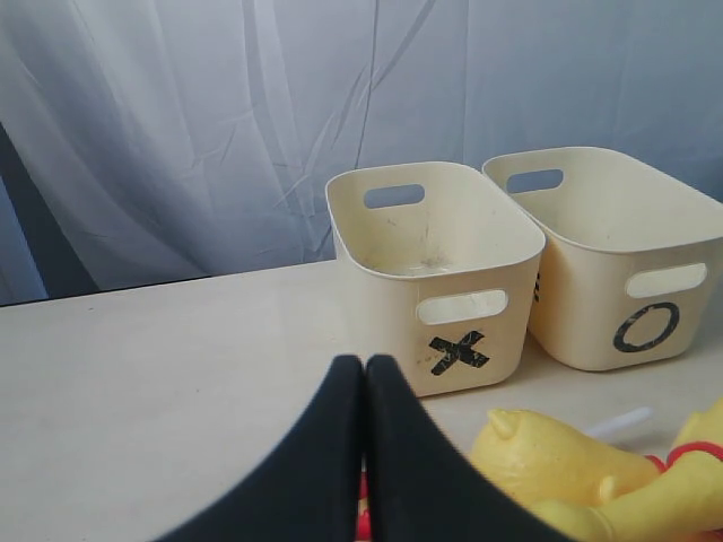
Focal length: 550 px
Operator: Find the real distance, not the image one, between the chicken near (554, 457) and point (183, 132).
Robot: 0.666 meters
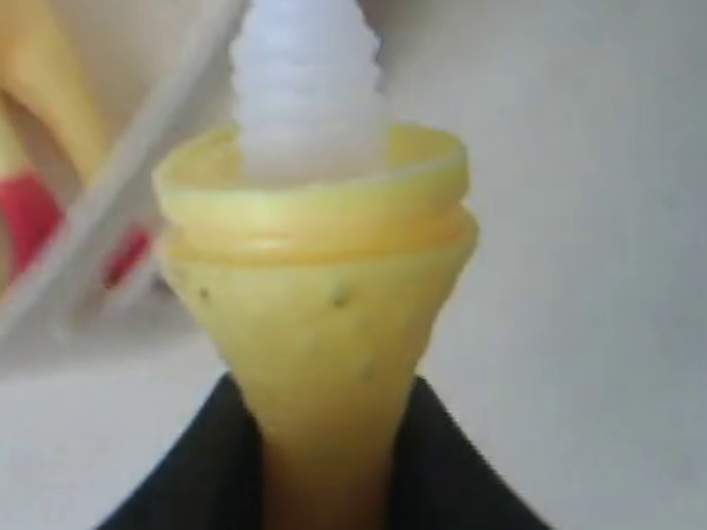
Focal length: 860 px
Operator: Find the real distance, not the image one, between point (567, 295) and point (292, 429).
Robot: 0.201 meters
